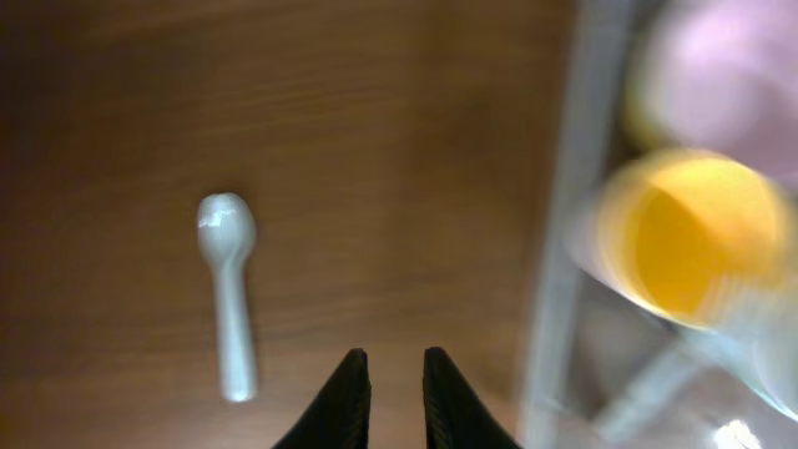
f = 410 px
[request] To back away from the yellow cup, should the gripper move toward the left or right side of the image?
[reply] Left
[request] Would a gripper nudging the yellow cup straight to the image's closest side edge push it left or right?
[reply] Right
